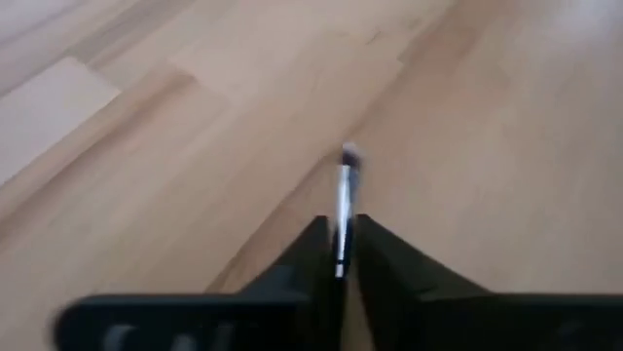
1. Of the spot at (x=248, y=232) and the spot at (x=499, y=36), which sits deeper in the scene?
The spot at (x=499, y=36)
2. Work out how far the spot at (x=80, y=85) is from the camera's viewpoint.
About 4.7 inches
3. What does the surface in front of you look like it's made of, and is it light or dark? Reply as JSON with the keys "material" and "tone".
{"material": "wood", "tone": "light"}
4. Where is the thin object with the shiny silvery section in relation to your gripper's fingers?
Between the fingertips
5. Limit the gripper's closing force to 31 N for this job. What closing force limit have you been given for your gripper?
31 N
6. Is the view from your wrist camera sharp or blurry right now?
Blurry
